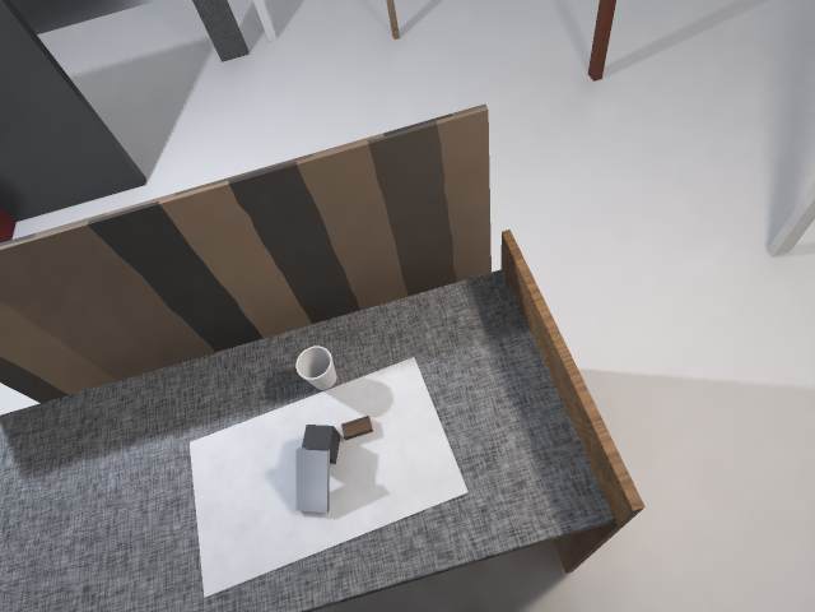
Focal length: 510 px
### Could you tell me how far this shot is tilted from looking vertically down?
34 degrees

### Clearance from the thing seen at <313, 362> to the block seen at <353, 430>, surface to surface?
3.7 inches

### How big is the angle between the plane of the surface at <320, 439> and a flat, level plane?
0 degrees

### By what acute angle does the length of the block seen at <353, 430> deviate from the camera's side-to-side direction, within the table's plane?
15 degrees

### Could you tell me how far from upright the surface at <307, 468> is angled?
57 degrees

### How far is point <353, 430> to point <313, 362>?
7.2 inches

